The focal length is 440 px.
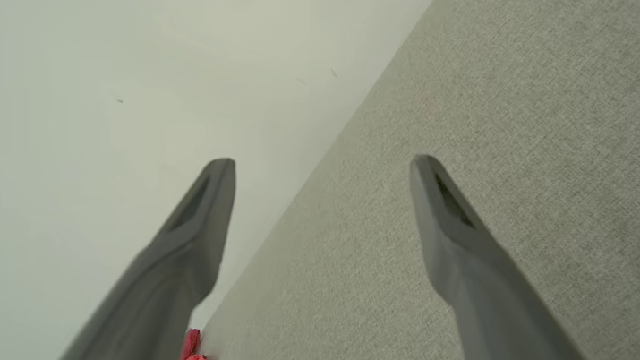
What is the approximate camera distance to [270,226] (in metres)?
0.762

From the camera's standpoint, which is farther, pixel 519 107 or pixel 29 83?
pixel 29 83

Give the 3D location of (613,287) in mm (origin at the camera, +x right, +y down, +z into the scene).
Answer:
(110, 40, 157)

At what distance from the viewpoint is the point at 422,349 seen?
229mm

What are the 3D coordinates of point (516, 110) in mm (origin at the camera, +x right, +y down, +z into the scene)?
(106, -38, 228)

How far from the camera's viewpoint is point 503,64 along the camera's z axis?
0.251 m

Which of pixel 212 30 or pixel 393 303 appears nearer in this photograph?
pixel 393 303

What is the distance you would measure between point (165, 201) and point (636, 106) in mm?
683

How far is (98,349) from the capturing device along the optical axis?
64 mm

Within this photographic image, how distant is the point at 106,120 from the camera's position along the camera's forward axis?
0.645 meters

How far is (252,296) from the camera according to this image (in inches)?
19.56

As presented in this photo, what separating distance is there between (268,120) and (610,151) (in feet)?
1.695

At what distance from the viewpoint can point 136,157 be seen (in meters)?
0.682

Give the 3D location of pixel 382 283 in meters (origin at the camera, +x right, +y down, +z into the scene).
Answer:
(0.041, 0.066, 0.279)

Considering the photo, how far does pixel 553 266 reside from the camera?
18.0 cm

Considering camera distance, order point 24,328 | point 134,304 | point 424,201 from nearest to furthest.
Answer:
point 134,304 < point 424,201 < point 24,328

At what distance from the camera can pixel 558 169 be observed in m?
0.192

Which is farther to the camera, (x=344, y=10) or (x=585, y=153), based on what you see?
(x=344, y=10)

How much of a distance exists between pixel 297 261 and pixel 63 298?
2.207ft

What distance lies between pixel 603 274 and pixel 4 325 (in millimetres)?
1097

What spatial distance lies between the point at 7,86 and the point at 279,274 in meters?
0.488

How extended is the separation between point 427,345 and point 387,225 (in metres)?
0.091

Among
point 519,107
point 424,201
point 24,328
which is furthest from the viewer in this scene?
point 24,328
